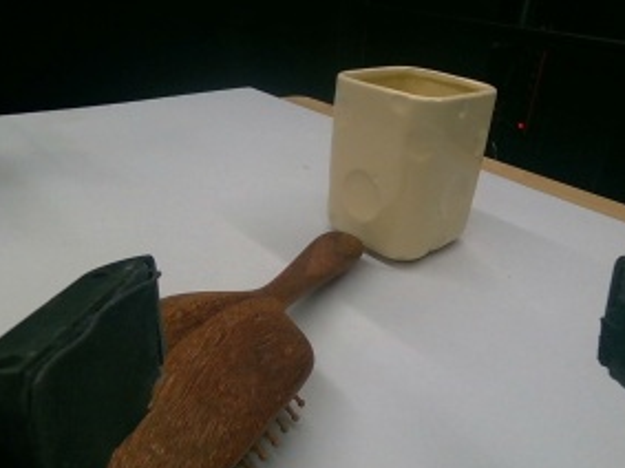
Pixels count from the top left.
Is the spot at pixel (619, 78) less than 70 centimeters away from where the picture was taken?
no
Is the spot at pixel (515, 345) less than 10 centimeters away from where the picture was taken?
no
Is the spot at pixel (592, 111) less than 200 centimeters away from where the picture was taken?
yes
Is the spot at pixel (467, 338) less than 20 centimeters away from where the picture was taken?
no
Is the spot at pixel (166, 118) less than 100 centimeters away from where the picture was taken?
yes
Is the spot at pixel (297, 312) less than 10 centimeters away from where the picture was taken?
no
